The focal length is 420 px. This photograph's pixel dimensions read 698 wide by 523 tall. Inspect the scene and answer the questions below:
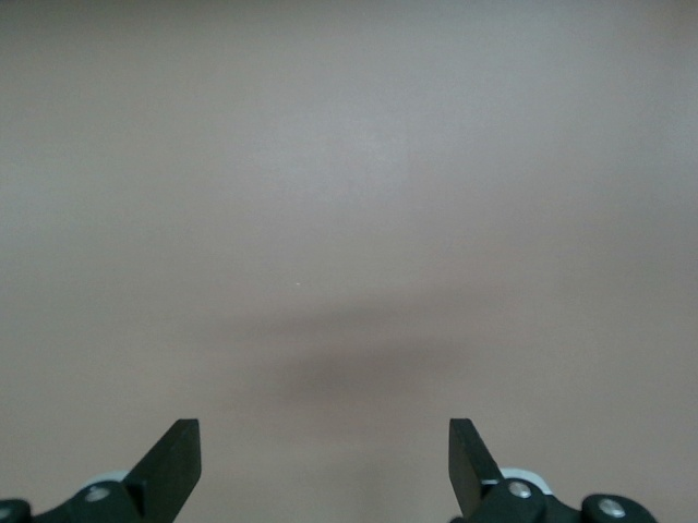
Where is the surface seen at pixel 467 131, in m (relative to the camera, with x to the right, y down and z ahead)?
(0.155, -0.182, 0.567)

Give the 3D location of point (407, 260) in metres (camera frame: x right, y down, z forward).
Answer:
(0.077, -0.007, 0.592)

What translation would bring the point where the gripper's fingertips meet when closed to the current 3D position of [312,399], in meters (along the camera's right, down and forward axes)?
(-0.048, 0.134, 0.457)

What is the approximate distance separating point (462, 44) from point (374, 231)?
272 millimetres

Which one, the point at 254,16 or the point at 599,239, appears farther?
the point at 599,239

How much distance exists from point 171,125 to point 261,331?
30.9 cm

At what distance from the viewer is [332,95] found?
1.845ft

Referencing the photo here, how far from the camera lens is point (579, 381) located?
2.013ft

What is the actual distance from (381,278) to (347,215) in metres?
0.100

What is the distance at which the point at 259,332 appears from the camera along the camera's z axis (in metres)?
0.609

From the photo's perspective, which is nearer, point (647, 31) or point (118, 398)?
point (647, 31)

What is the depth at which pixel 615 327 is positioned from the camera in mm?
602

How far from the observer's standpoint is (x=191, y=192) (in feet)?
1.911

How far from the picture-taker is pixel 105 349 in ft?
2.014

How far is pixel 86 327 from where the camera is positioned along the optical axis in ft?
2.000

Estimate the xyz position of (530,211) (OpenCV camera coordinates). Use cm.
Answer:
(24.6, -7.5, 58.1)

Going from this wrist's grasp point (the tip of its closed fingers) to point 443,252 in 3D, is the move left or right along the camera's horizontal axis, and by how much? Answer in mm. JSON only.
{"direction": "right", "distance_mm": 137}

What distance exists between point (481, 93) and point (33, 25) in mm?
597

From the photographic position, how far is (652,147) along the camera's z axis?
0.568m

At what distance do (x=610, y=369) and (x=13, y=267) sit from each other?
34.33 inches

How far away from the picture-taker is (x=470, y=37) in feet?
1.807

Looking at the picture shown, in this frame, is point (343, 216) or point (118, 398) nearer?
point (343, 216)

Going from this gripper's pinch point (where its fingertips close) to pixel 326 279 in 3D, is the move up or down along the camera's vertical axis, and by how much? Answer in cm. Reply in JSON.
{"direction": "up", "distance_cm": 4.4}

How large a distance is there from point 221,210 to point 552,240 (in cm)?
46.1

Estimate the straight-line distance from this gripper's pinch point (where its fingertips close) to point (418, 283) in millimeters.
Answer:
446
